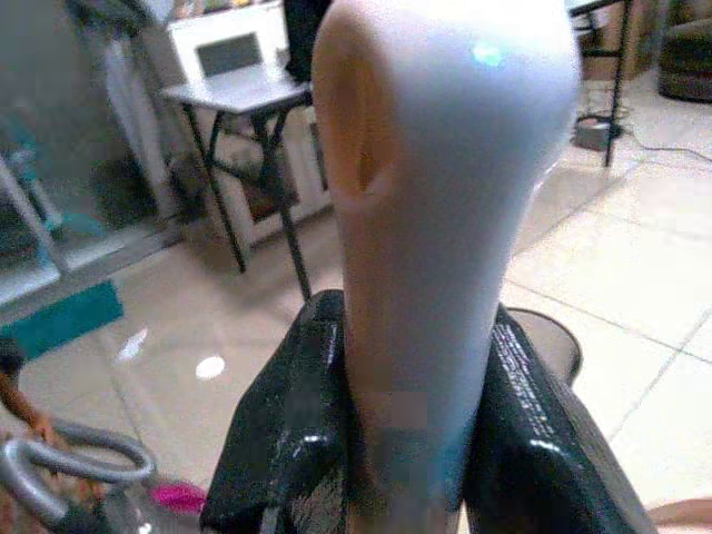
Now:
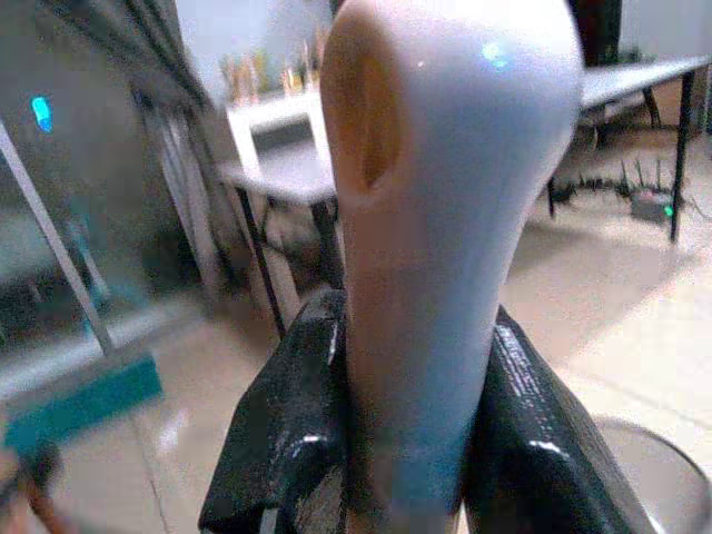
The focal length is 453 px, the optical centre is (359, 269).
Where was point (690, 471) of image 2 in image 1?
[578, 346]
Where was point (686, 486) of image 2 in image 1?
[575, 359]
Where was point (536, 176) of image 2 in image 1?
on the gripper
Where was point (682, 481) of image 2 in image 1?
[573, 356]
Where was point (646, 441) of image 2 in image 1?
[549, 326]
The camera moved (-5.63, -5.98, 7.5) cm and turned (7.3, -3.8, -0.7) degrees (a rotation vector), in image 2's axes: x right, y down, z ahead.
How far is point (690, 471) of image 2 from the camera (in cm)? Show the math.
Match in image 1: (578, 346)
Lens distortion: small
Without the rotation = (578, 346) rotated by (-7.3, 3.8, 0.7) degrees = (623, 414)
Shift in x = 623 - 690 = -67 px
Pixels from centre = 623 - 359 = 264 px
Depth = (focal length * move right - pixels from centre * move ahead) / shift = (453 * (-5.63) - 264 * 7.5) / (-67) = (-2550.39 - 1980) / (-67) = -4530.39 / (-67) = 67.6 cm
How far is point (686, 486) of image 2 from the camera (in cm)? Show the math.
Match in image 1: (575, 359)
Lens distortion: small
Without the rotation = (575, 359) rotated by (-7.3, 3.8, 0.7) degrees = (620, 428)
Shift in x = 620 - 686 = -66 px
Pixels from centre = 620 - 359 = 261 px
Depth = (focal length * move right - pixels from centre * move ahead) / shift = (453 * (-5.63) - 261 * 7.5) / (-66) = (-2550.39 - 1957.5) / (-66) = -4507.89 / (-66) = 68.3 cm
